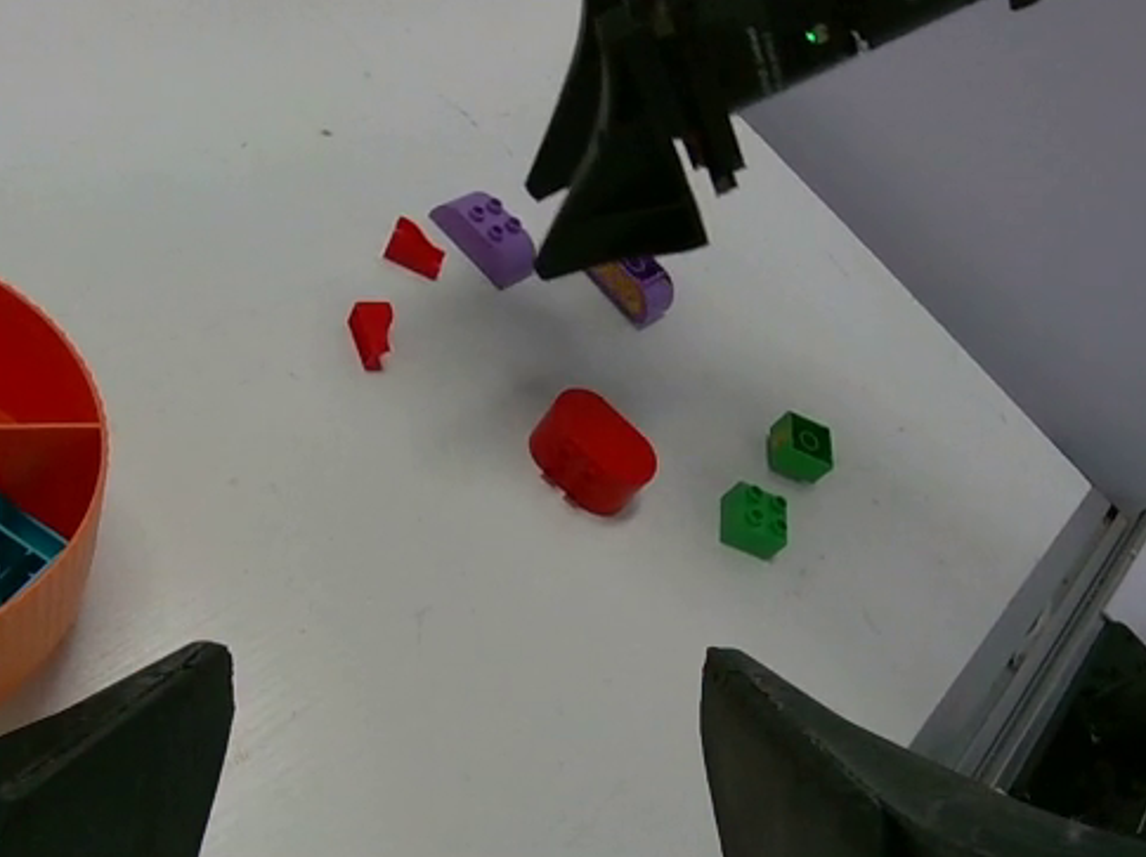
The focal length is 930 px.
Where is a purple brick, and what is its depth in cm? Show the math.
Location: (478, 225)
Edge pixels: (456, 202), (528, 273)
Span in the image = √((528 - 456)² + (273 - 202)²) = 101 px
True span ≈ 5.8 cm
Depth = focal length × true span / span in the image = 930 × 5.8 / 101 = 53.4 cm
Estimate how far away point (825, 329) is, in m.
0.662
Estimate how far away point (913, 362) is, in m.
0.690
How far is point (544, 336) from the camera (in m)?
0.537
